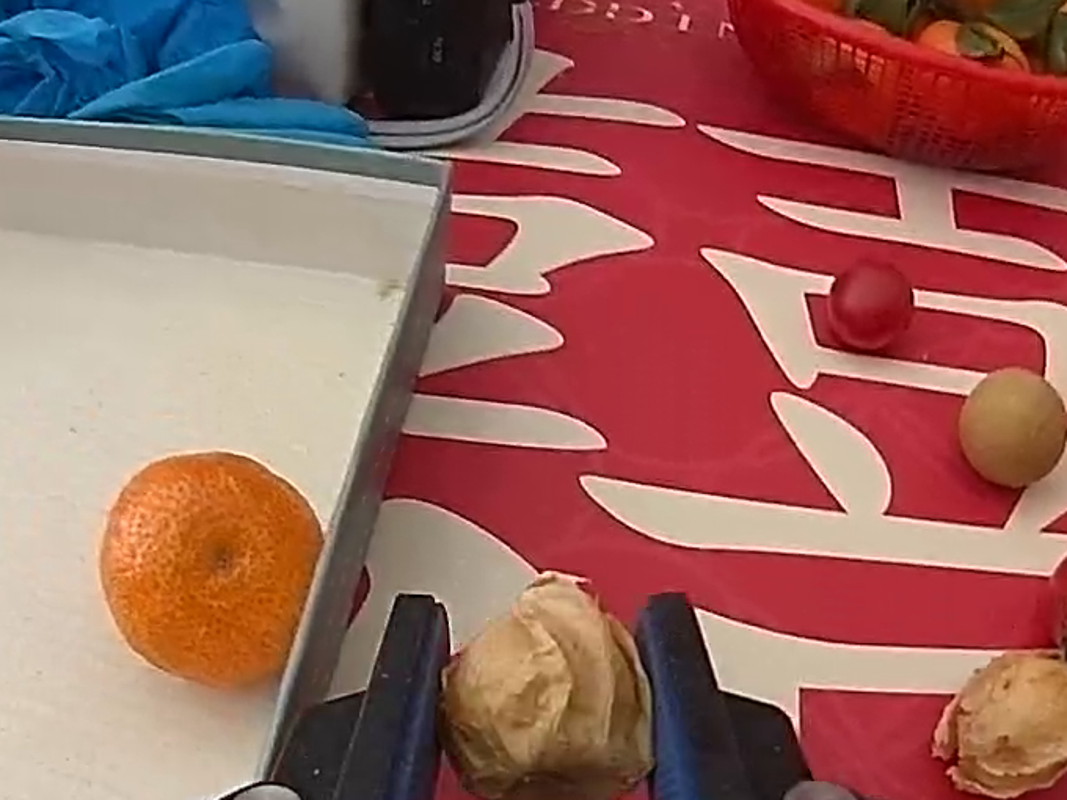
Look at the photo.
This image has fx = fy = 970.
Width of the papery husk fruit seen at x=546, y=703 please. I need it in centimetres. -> Close to 2.6 cm.
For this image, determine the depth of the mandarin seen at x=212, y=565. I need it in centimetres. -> It's about 13.5 cm away.
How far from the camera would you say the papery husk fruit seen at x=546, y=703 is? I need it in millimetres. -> Depth: 99 mm.
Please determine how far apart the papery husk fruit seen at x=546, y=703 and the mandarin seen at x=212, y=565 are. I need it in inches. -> ~2.4 in
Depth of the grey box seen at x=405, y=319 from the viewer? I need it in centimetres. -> 17.9 cm or so.
